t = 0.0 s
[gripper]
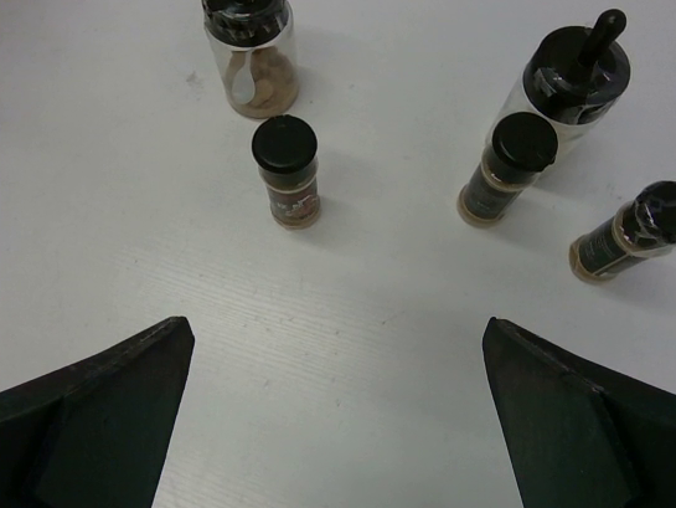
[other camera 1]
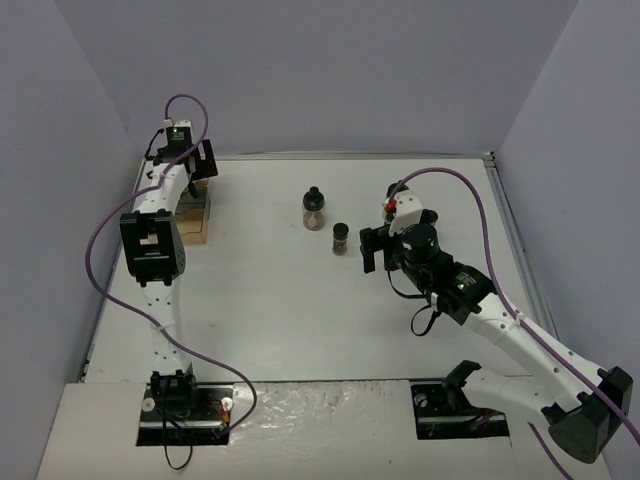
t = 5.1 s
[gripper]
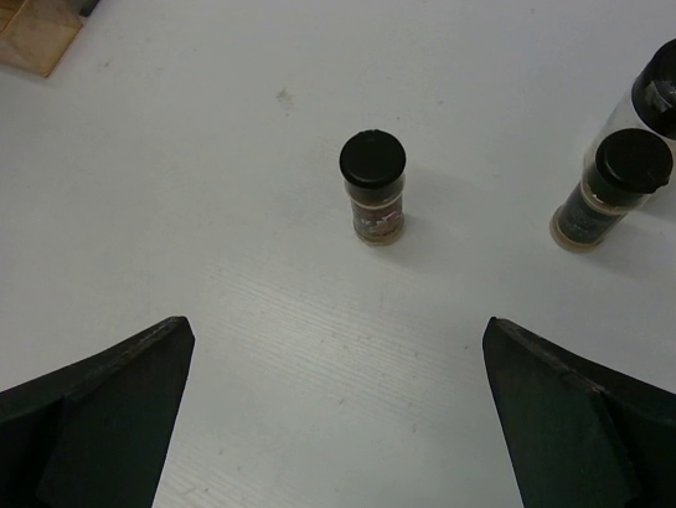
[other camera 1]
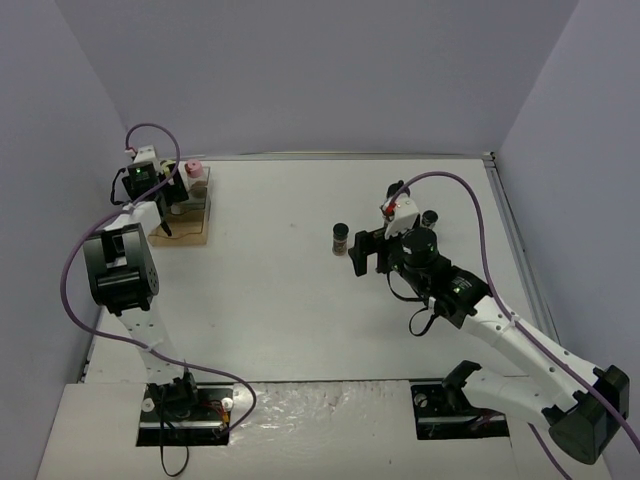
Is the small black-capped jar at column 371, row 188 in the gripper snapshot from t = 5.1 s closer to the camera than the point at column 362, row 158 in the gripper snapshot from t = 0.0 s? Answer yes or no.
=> yes
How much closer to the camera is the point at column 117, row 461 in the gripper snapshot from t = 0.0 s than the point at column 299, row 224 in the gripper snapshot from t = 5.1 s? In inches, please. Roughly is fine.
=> 12 inches
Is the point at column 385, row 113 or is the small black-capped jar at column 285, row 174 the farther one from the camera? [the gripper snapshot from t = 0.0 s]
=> the point at column 385, row 113
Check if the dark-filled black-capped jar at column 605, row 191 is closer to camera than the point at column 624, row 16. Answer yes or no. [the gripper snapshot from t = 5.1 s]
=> yes
